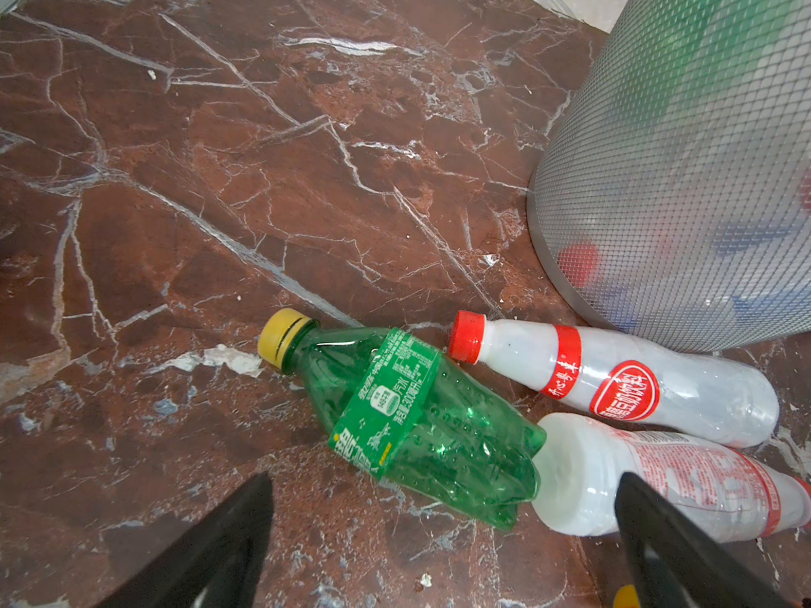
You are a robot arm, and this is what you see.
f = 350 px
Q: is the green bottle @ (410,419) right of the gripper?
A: No
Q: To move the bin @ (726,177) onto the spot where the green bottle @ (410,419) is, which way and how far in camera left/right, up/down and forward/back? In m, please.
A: Left by 0.14 metres; down by 0.11 metres; forward by 0.02 metres
